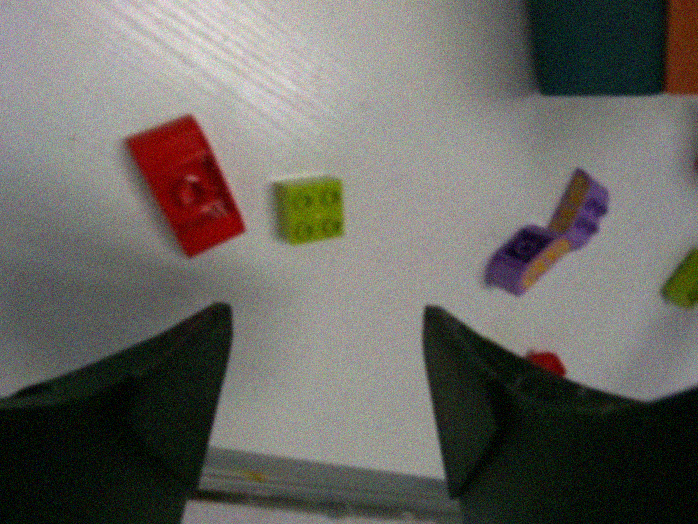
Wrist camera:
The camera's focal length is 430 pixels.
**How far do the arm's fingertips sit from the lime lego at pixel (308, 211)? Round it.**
0.09 m

